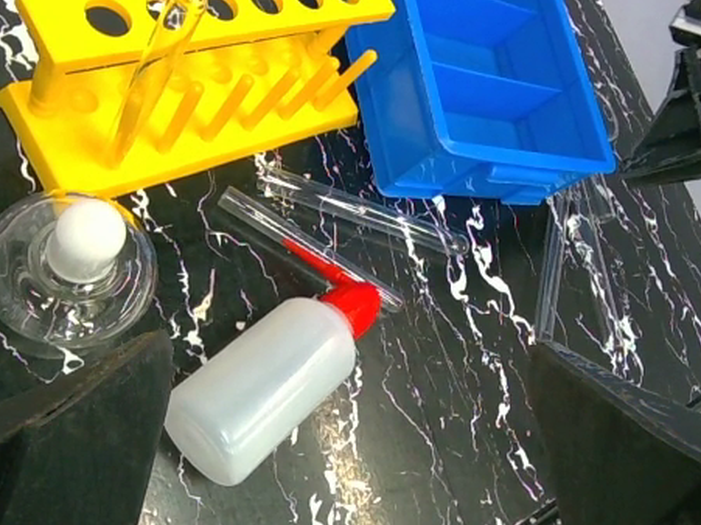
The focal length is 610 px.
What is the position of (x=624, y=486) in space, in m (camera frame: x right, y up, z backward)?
(0.044, -0.036, -0.096)

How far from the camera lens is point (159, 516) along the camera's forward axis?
1.038ft

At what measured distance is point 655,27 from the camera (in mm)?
791

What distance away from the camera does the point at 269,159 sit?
1.406 feet

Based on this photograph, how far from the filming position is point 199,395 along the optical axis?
298 millimetres

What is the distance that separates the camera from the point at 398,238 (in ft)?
1.532

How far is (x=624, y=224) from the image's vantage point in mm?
643

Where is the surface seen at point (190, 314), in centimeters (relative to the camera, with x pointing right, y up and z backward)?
(-9.5, -3.1, -36.1)

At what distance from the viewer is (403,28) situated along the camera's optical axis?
1.419ft

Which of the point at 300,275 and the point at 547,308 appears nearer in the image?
the point at 300,275

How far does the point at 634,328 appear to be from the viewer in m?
0.593

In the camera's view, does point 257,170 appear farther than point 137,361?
Yes

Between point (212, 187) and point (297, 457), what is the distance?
180 millimetres

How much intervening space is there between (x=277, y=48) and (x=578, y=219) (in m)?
0.340

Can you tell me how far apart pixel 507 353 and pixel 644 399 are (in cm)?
39.9

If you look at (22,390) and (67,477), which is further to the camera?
(22,390)

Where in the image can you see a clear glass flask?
[67, 272]

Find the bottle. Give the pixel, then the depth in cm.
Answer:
[266,389], 31.2 cm

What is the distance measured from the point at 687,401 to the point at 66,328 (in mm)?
583
